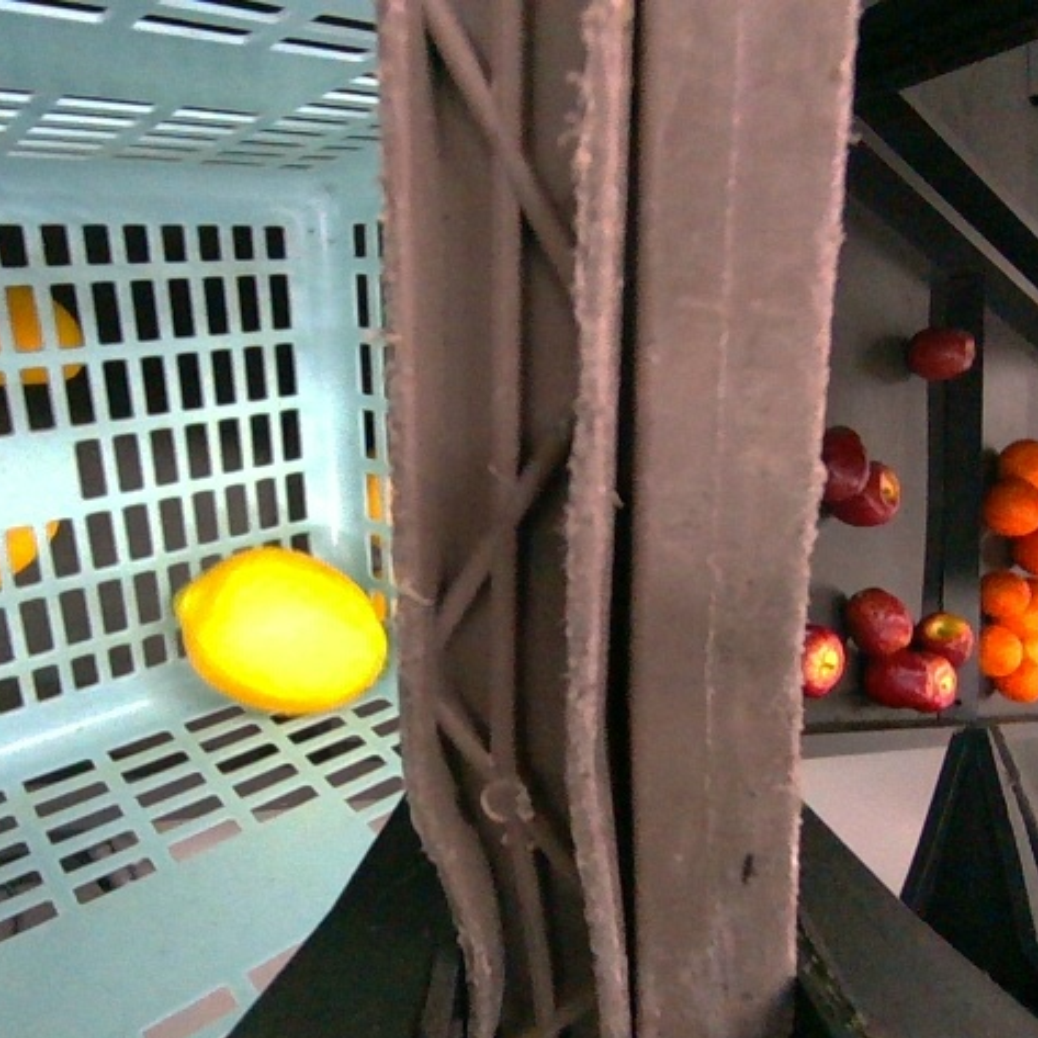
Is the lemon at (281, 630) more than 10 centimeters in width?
no

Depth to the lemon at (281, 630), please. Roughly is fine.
Looks like 33 centimeters.

